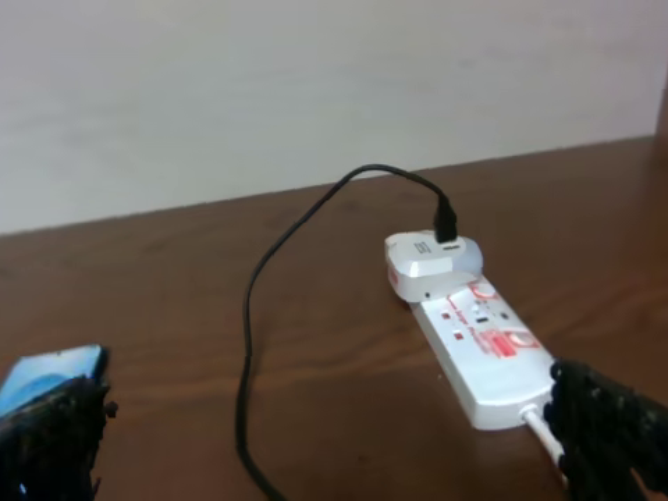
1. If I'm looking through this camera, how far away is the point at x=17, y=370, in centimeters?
34.1 cm
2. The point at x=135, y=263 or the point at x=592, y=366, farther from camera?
the point at x=135, y=263
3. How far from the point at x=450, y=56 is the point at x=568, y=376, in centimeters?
54.4 cm
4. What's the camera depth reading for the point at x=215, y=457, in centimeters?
27.4 cm
